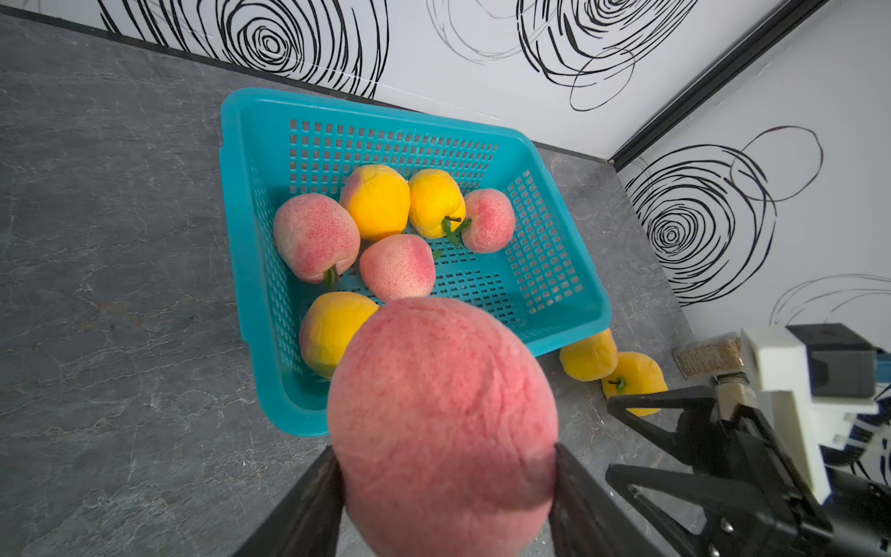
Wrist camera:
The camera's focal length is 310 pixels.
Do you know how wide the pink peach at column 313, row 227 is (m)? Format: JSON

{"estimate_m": 0.066}

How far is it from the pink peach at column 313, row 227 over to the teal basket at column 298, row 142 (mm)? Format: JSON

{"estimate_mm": 91}

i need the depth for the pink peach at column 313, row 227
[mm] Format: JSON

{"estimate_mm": 261}

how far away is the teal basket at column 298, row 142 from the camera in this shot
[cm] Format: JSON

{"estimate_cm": 29.4}

